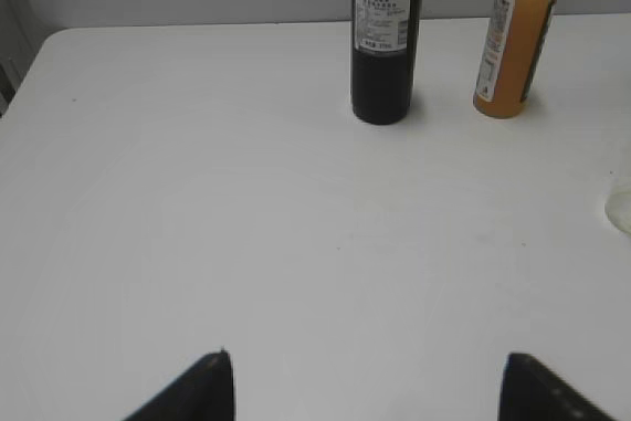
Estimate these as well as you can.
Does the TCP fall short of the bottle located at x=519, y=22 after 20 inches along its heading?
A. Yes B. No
B

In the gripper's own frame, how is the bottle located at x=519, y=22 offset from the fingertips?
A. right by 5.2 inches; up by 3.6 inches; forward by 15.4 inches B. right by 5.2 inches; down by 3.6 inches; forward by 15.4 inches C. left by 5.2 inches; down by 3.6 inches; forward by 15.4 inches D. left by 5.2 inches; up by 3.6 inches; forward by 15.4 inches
A

